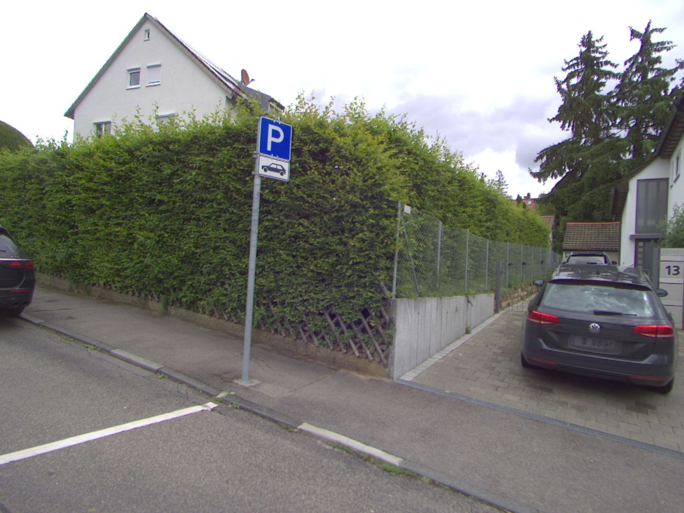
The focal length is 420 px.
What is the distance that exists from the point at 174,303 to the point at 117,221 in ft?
6.74

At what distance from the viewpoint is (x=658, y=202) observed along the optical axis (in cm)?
1848

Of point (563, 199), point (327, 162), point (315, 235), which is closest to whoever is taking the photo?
point (315, 235)

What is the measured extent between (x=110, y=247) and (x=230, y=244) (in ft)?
11.4

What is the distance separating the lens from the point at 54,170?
31.4ft

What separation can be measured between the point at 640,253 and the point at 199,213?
1981 cm

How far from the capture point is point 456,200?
32.8ft

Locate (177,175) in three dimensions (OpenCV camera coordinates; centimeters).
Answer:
(-282, -134, 732)

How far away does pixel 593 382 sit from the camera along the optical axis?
574 centimetres

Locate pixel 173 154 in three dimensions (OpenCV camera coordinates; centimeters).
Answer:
(-290, -168, 736)

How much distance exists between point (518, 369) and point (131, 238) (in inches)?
283

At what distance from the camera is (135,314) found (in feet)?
26.0

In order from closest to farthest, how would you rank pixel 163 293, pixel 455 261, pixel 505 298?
pixel 163 293 < pixel 455 261 < pixel 505 298

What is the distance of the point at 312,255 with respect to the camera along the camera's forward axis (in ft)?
19.8

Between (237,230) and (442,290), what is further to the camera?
(442,290)

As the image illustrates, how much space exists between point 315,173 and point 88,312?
201 inches

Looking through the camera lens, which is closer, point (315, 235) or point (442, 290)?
point (315, 235)

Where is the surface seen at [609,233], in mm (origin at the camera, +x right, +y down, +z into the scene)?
(17689, -1452, 27768)

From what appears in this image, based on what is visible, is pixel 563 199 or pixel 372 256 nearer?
pixel 372 256

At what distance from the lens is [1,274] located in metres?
5.95

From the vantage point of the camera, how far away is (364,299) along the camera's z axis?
18.1ft

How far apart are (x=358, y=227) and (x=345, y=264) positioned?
1.70 ft

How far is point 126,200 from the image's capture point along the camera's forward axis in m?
8.10
